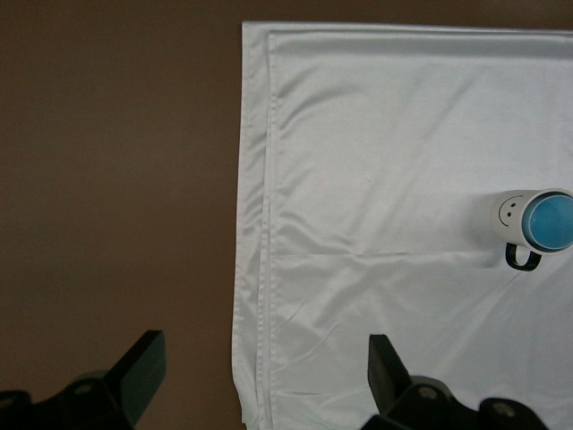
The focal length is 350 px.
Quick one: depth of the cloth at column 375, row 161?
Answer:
56.4 centimeters
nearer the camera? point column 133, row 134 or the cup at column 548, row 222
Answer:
the cup at column 548, row 222
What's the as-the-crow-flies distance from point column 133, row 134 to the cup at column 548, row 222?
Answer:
64.0 centimeters
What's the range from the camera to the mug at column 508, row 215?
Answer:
52.6 centimeters
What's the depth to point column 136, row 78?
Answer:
55.9 centimeters
